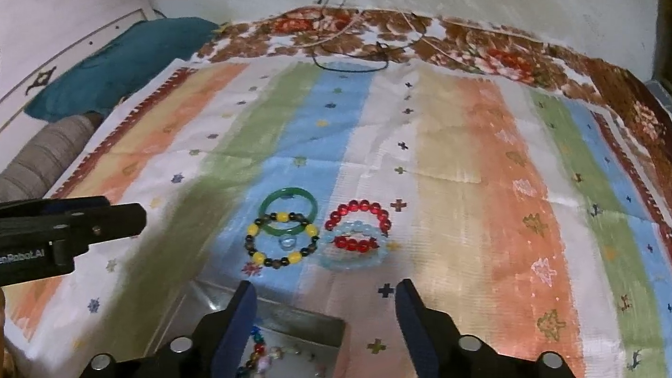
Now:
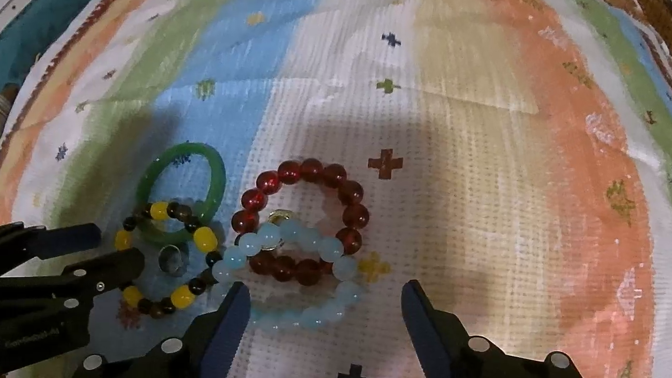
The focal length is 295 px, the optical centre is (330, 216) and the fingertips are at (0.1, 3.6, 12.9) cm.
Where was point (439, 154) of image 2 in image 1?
[423, 202]
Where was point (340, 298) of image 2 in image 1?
[377, 258]
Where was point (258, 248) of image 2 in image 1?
[341, 233]
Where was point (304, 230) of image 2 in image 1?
[363, 225]
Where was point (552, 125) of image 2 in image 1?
[488, 187]
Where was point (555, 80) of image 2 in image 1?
[497, 163]
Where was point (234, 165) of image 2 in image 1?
[322, 201]
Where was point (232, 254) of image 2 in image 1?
[326, 236]
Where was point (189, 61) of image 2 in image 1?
[281, 141]
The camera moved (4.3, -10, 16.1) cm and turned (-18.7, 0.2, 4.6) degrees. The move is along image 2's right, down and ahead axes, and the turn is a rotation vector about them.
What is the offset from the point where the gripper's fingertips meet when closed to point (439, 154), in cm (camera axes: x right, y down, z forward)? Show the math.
Match in image 1: (423, 202)
Lens distortion: small
Without the rotation = (423, 202) rotated by (18.7, -0.2, -4.6) degrees = (423, 92)
Parallax in y = 92 − 154 = -62 px
Pixels from centre = 92 − 216 = -124 px
Depth = (focal length × move down − pixels from centre × move ahead) / parallax = (295 × (-10) − (-124) × 16.1) / (-62) = (-2950 − (-1996.4)) / (-62) = -953.6 / (-62) = 15.4 cm
Right of the camera ≈ 6.0 cm
Down from the camera ≈ -3.4 cm
From the fingertips = (right, down, depth) − fingertips = (6.0, -3.4, 15.4) − (0.1, 3.6, 12.9) = (5.9, -7.0, 2.5) cm
Between the fingers? no
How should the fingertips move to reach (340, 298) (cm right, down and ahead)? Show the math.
Match in image 1: (377, 258)
Lens distortion: small
Without the rotation = (377, 258) rotated by (18.7, -0.2, -4.6) degrees = (376, 157)
Parallax in y = 157 − 298 = -141 px
Pixels from centre = 157 − 216 = -59 px
Depth = (focal length × move down − pixels from centre × move ahead) / parallax = (295 × (-10) − (-59) × 16.1) / (-141) = (-2950 − (-949.9)) / (-141) = -2000.1 / (-141) = 14.2 cm
Right of the camera = (x − centre x) × depth / focal length = (340 − 330) × 14.2 / 295 = 0.5 cm
Down from the camera = (y − centre y) × depth / focal length = (298 − 216) × 14.2 / 295 = 3.9 cm
From the fingertips = (right, down, depth) − fingertips = (0.5, 3.9, 14.2) − (0.1, 3.6, 12.9) = (0.4, 0.3, 1.3) cm
Between the fingers? maybe
